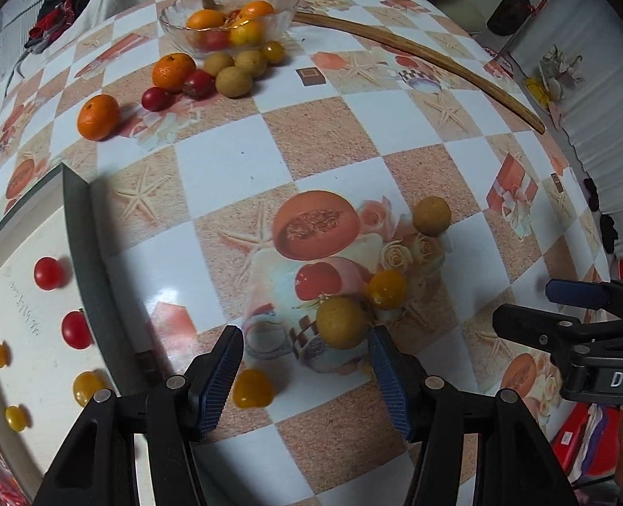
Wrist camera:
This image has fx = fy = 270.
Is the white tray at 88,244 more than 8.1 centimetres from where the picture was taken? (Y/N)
Y
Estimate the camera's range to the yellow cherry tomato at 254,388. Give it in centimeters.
Approximately 11.3 centimetres
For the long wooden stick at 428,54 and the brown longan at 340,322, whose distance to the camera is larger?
The long wooden stick
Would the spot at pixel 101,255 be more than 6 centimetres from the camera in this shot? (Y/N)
Y
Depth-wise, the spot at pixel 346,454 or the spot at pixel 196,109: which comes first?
The spot at pixel 346,454
